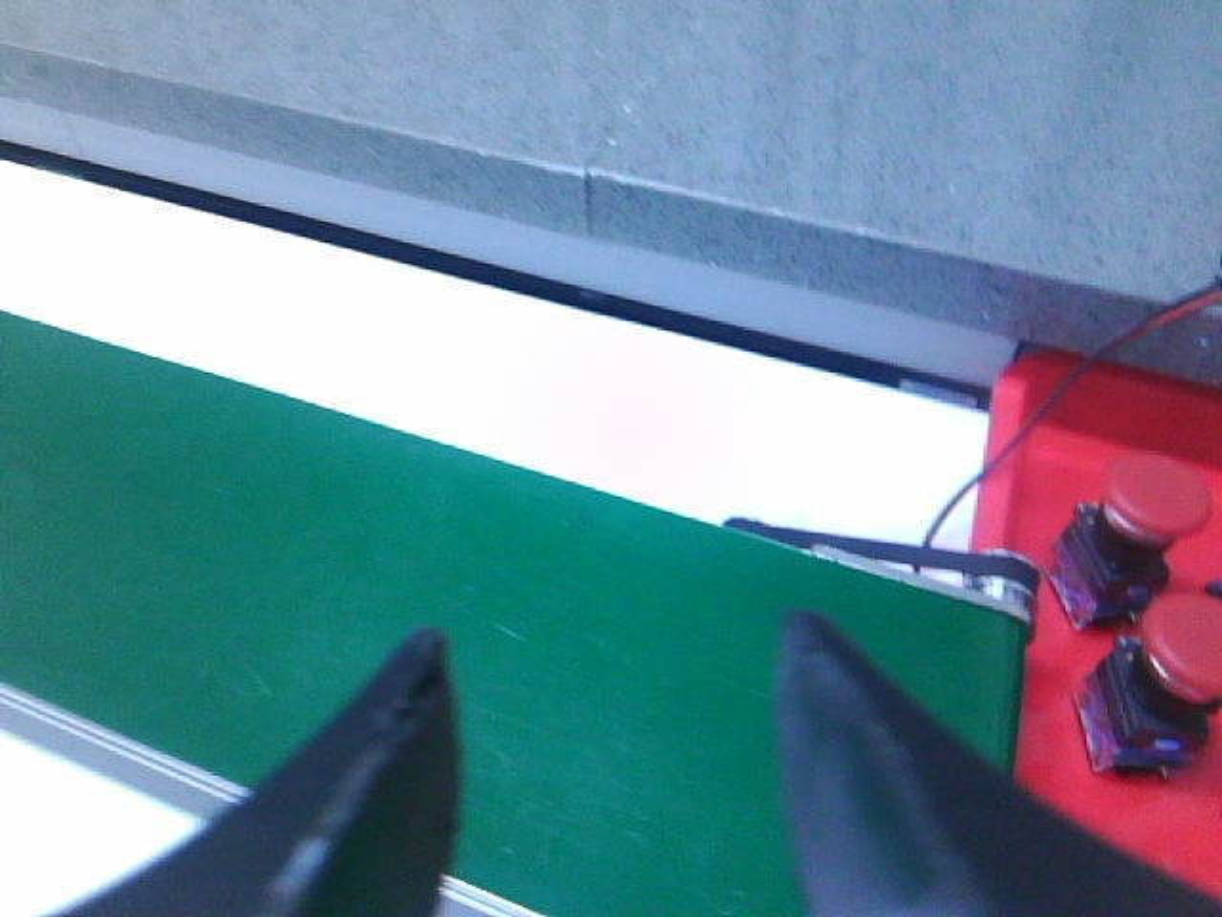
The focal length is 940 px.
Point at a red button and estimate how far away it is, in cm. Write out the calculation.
Pixel: (1180, 625)
Opposite edges: (1181, 595), (1181, 696)
Span in pixels = 696 − 595 = 101 px
Physical span ≈ 3.4 cm
Distance from the camera = focal length × physical span ÷ span in pixels = 940 × 3.4 ÷ 101 = 31.6 cm
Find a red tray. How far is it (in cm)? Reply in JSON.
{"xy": [1121, 409], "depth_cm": 44.8}
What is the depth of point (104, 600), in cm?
33.7
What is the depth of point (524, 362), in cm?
51.3
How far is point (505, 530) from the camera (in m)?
0.35
